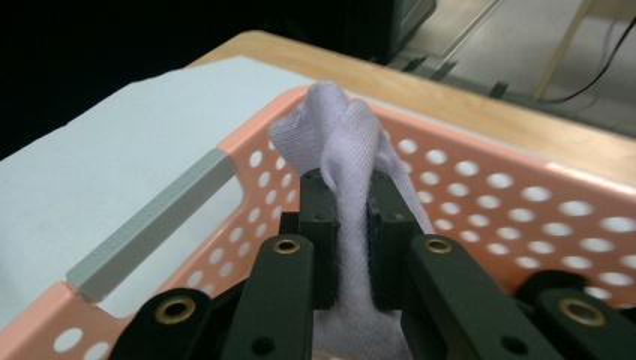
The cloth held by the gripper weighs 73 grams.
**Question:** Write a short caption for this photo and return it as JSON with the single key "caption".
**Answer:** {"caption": "A black gripper holding a soft cloth over a plastic basket"}

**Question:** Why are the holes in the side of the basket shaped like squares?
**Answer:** The holes in the basket are actually rounded, not square.

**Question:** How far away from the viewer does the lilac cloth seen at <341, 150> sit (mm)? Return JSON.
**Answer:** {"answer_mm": 96}

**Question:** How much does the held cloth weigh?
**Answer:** The held cloth weighs 73 grams.

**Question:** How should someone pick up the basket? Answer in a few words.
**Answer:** Lift it by its handles.

